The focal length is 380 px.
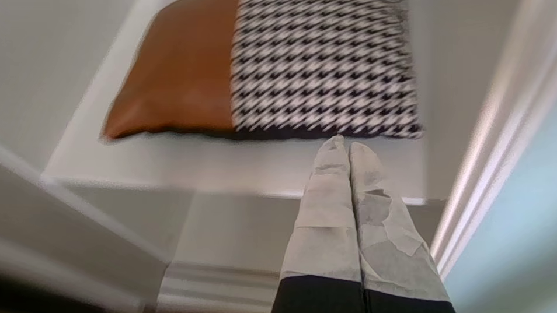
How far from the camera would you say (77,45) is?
673 millimetres

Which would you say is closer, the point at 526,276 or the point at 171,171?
the point at 526,276

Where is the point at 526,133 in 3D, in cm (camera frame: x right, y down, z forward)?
(13.2, -1.3, 18.8)

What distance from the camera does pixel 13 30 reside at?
0.56m

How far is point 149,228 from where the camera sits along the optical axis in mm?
924

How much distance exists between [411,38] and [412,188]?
27.4cm

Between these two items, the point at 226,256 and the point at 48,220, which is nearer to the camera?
the point at 48,220

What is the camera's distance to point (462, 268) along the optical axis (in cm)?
40.2

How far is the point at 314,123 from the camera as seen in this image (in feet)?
1.58

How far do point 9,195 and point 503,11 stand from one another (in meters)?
0.83

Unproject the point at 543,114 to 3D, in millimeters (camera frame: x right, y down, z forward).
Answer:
(131, -21, 174)

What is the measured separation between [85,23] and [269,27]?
1.238ft

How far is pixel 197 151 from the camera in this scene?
57.1cm

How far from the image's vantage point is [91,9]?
0.69 meters

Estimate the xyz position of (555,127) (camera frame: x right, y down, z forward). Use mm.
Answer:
(142, -15, 181)

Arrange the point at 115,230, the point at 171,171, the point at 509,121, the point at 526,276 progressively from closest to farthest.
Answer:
the point at 509,121 < the point at 526,276 < the point at 171,171 < the point at 115,230

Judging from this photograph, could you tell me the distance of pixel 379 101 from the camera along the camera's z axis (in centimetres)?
45.9

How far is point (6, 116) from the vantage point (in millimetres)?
562

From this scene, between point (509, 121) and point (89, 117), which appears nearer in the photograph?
point (509, 121)

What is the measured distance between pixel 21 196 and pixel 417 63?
64.8 centimetres

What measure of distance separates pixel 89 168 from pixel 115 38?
11.50 inches

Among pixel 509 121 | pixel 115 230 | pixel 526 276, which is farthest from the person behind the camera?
pixel 115 230

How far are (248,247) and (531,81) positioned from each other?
3.009 ft
